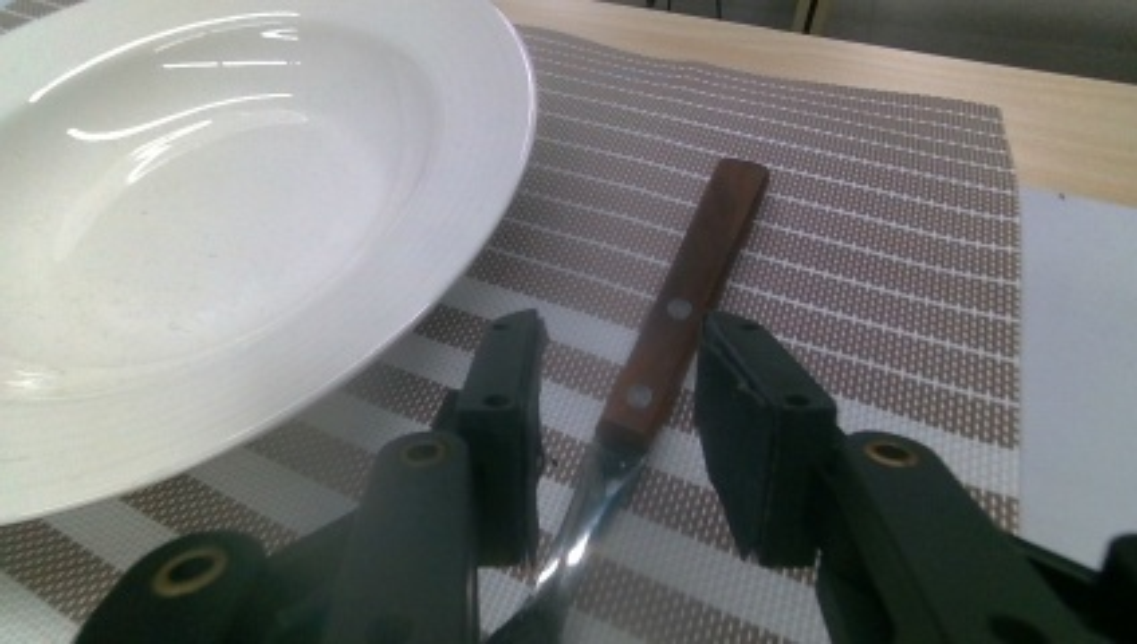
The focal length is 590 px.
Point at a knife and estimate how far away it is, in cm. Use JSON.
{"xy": [650, 382], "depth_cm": 13.9}
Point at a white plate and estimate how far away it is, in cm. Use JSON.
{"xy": [266, 151], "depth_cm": 19.8}
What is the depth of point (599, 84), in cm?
22.4
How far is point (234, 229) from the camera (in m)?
0.18
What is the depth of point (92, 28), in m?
0.21
